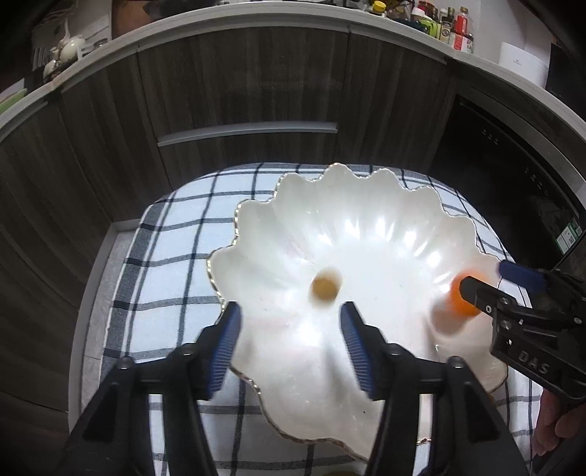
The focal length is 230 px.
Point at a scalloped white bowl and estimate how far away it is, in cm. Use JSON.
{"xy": [391, 242], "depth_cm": 25.1}
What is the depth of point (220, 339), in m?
0.086
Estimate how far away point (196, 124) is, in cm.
56.4
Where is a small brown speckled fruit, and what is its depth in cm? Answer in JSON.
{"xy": [326, 285], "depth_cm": 20.2}
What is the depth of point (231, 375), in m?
0.165
